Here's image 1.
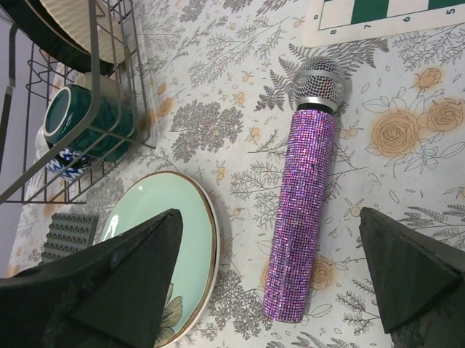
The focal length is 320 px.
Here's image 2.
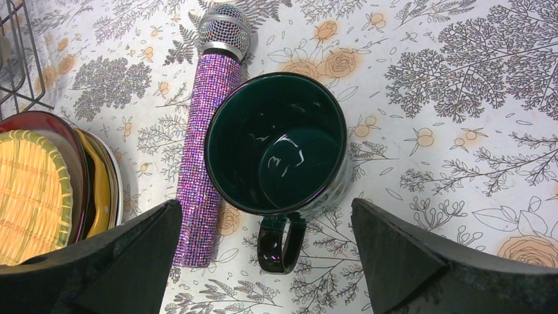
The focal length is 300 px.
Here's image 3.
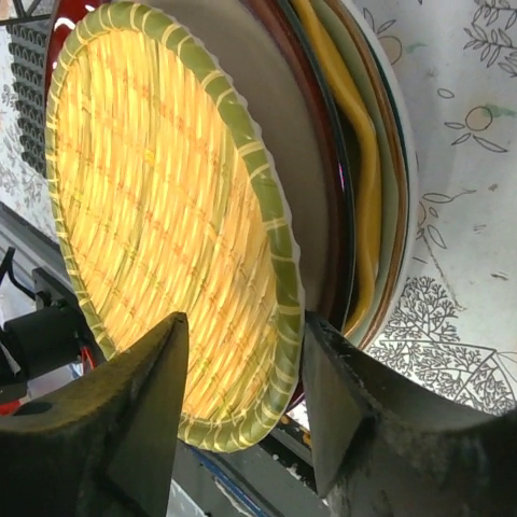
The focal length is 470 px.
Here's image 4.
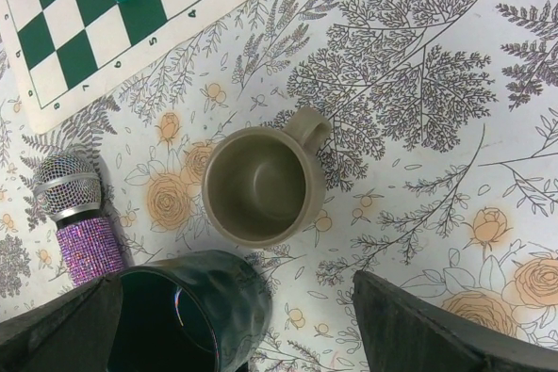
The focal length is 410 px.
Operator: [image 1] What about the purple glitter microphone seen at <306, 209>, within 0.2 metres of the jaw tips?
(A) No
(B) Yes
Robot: (B)
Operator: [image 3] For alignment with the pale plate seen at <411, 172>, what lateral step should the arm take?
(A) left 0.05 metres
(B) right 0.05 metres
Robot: (B)
